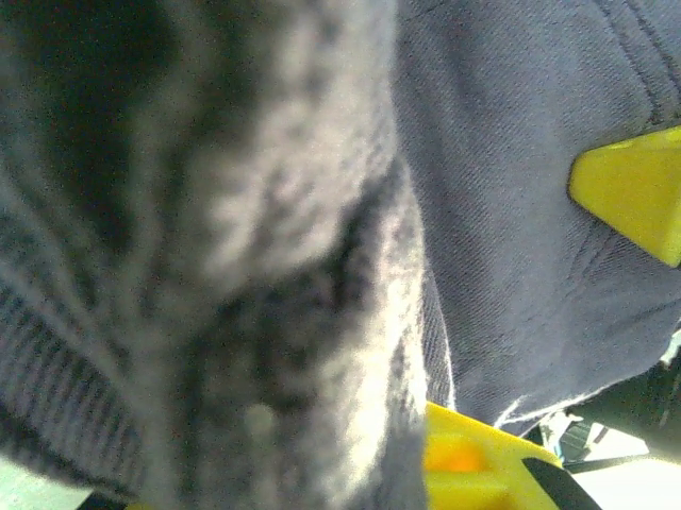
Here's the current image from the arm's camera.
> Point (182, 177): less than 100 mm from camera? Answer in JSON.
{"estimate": true}
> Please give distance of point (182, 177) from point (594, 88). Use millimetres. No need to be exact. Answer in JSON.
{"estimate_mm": 121}
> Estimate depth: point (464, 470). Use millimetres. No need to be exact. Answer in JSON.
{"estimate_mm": 60}
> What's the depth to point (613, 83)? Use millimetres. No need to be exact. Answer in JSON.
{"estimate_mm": 117}
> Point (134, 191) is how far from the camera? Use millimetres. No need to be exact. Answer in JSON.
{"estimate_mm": 48}
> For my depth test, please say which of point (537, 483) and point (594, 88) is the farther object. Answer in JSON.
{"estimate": "point (594, 88)"}
